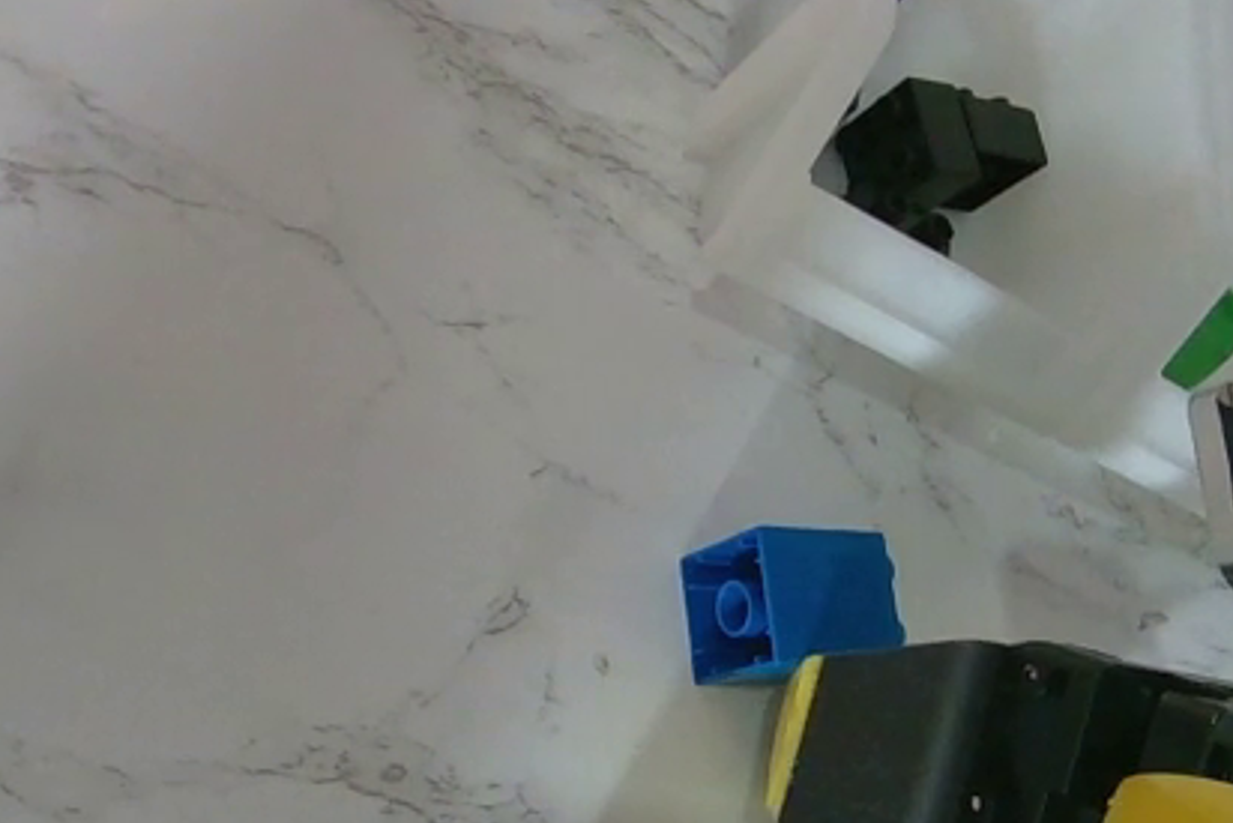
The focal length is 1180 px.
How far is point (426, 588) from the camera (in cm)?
25.9
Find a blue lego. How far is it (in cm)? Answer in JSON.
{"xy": [776, 597], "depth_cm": 26.0}
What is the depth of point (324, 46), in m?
0.29
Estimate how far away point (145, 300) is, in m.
0.25
